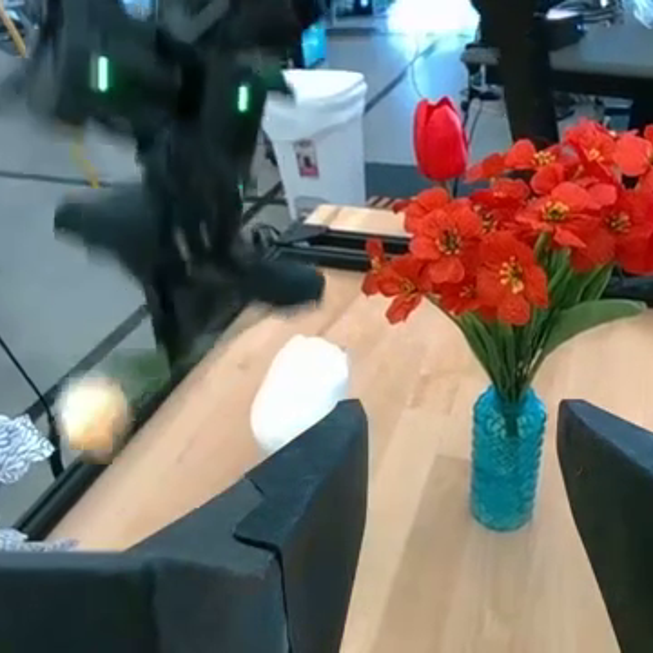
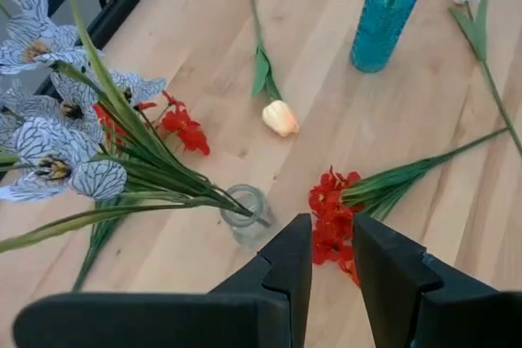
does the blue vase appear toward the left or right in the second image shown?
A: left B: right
B
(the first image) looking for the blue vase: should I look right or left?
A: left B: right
B
